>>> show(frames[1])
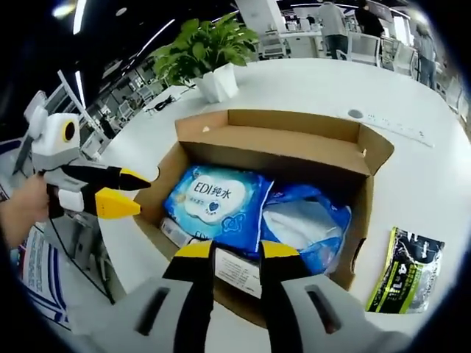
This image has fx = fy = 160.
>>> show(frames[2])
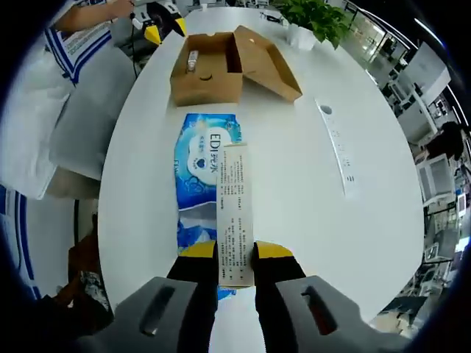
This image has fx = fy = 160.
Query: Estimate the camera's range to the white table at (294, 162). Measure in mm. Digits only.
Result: 308
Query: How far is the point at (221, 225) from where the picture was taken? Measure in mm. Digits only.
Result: 110
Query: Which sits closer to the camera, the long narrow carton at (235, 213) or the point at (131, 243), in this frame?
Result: long narrow carton at (235, 213)
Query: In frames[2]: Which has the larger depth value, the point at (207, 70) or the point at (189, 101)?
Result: point at (207, 70)
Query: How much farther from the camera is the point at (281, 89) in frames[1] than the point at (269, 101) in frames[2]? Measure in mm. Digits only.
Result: 87
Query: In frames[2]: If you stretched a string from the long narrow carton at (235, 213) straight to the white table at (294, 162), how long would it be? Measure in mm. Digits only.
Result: 237
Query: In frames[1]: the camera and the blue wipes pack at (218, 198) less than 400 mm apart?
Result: yes
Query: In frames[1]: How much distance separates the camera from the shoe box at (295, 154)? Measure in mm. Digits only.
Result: 160
